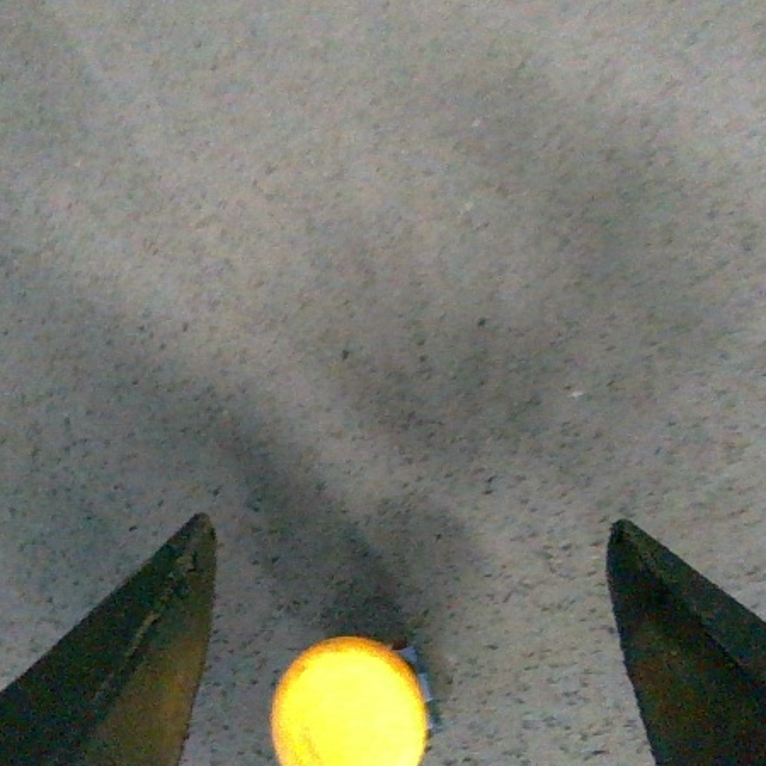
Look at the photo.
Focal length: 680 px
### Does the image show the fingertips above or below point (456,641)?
In the image, the fingertips are above point (456,641).

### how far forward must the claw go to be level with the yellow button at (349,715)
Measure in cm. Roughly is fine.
The yellow button at (349,715): 3 cm.

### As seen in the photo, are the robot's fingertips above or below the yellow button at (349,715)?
In the photo, the robot's fingertips are above the yellow button at (349,715).

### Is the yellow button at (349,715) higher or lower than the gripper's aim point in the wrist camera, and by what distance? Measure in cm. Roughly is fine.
Moving 9 cm down aligns it.

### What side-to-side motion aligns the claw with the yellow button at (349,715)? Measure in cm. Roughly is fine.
It's 1 cm left.

